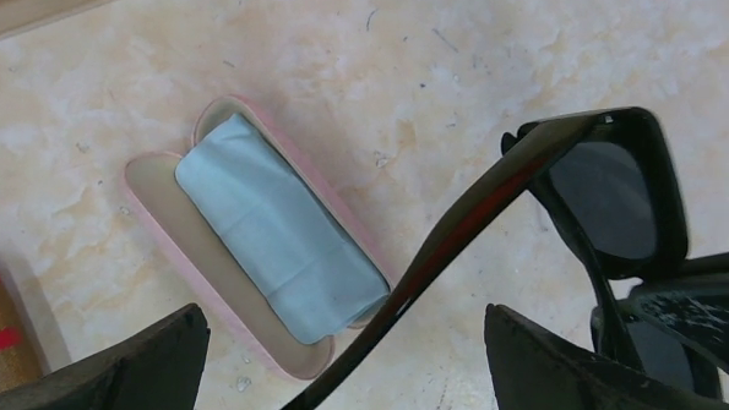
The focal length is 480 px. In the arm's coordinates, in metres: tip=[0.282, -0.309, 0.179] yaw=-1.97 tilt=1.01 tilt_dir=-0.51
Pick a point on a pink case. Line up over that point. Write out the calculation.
Pink case: pixel (183, 234)
Spot straight below the gripper: (309, 319)
Offset right in the picture ≈ -0.072 m
Offset up in the picture ≈ 0.047 m
Picture right, in the arm's axes = (cos(yaw), sin(yaw)) = (cos(-1.97), sin(-1.97)) = (-0.389, -0.921)
Picture up, in the arm's axes = (-sin(yaw), cos(yaw)) = (0.921, -0.389)
Move = offset right × picture right + offset up × picture up = -0.072 × (-0.389, -0.921) + 0.047 × (0.921, -0.389) = (0.071, 0.048) m
Target = tip + move = (0.282, -0.309) + (0.071, 0.048) = (0.353, -0.261) m
Length of the move = √(0.071² + 0.048²) = 0.086 m
Lined up already (within 0.02 m)? 0.086 ≥ 0.02, so no
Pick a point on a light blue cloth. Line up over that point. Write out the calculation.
Light blue cloth: pixel (314, 274)
Spot straight below the gripper: (309, 319)
Offset right in the picture ≈ 0.004 m
Offset up in the picture ≈ 0.028 m
Picture right, in the arm's axes = (cos(yaw), sin(yaw)) = (cos(-1.97), sin(-1.97)) = (-0.389, -0.921)
Picture up, in the arm's axes = (-sin(yaw), cos(yaw)) = (0.921, -0.389)
Move = offset right × picture right + offset up × picture up = 0.004 × (-0.389, -0.921) + 0.028 × (0.921, -0.389) = (0.024, -0.015) m
Target = tip + move = (0.282, -0.309) + (0.024, -0.015) = (0.306, -0.324) m
Length of the move = √(0.024² + (-0.015)²) = 0.028 m
Lined up already (within 0.02 m)? 0.028 ≥ 0.02, so no
